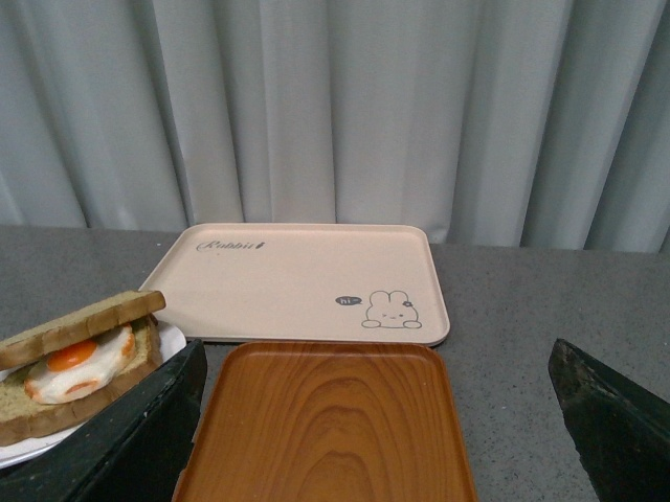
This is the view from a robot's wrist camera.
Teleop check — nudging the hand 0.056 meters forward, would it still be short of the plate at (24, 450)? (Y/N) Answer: Y
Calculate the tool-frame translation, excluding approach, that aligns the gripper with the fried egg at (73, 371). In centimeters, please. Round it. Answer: The sideways and vertical offset from the gripper's axis to the fried egg at (73, 371) is 23 centimeters to the left and 19 centimeters down.
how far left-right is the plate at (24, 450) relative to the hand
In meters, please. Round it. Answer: Roughly 0.24 meters to the left for the plate at (24, 450).
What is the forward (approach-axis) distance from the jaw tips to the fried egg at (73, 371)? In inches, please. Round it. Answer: Close to 7 inches.
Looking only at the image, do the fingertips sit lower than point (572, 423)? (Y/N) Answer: N.
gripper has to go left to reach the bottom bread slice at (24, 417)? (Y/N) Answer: Y
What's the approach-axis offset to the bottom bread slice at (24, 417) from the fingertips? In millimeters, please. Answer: The bottom bread slice at (24, 417) is 135 millimeters ahead.
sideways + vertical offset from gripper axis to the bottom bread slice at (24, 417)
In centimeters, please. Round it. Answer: To center the bottom bread slice at (24, 417) on the tool axis, the gripper moves 25 centimeters to the left and 20 centimeters down.
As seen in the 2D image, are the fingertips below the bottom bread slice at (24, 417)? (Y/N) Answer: N.
